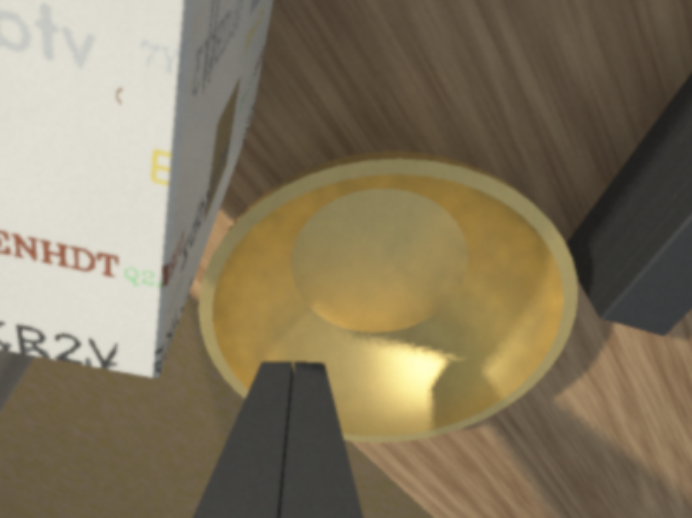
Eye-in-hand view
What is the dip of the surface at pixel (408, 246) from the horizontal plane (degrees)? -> 0
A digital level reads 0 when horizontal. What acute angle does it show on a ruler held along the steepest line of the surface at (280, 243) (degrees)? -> 45
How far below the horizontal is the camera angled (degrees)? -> 55
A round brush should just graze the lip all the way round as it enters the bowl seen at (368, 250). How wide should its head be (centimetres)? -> 11.5
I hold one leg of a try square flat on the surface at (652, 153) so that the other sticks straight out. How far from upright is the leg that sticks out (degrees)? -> 90
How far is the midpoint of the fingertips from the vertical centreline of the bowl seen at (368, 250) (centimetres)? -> 3.6
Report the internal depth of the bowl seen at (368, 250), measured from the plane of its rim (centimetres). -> 3.7
